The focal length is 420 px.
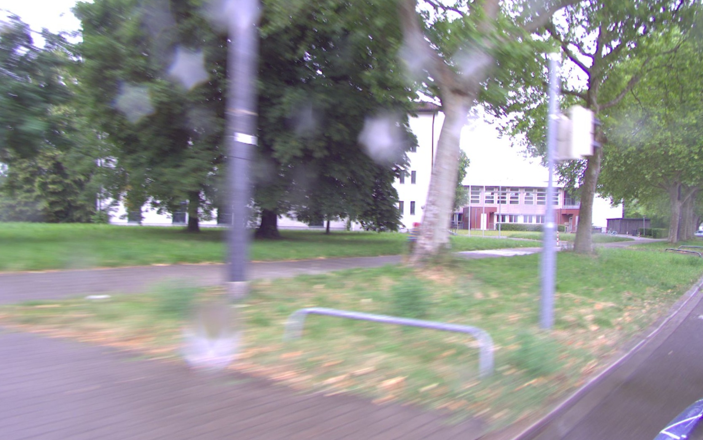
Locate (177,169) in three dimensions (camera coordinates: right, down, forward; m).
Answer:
(-5.61, -1.56, 13.29)

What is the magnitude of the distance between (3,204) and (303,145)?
112 ft

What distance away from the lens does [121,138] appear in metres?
17.4

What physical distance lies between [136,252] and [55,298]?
3883 mm

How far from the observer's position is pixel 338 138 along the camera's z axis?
14.1 metres

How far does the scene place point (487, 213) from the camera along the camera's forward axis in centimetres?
7146

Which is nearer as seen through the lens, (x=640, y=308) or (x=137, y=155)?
(x=640, y=308)

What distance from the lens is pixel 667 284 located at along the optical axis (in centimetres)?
1076

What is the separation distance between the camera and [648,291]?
909 cm

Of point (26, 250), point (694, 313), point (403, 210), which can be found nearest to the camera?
point (694, 313)

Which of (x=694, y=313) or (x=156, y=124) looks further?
(x=156, y=124)

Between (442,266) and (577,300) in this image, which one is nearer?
(577,300)

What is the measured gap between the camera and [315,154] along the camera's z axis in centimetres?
1308

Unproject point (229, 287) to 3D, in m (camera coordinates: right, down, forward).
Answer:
(-1.74, 0.92, 5.87)

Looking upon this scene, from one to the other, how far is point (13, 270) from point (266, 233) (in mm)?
12348

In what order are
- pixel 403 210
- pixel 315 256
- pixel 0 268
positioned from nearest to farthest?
pixel 0 268
pixel 315 256
pixel 403 210

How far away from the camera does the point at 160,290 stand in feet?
16.3

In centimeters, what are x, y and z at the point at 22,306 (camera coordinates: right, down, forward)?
(-399, 100, 494)

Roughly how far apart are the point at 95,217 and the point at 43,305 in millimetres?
36122

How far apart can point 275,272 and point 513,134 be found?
733 inches

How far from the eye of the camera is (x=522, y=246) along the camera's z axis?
2122 cm

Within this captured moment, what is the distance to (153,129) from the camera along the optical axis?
14.2 metres

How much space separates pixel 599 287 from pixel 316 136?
965 centimetres
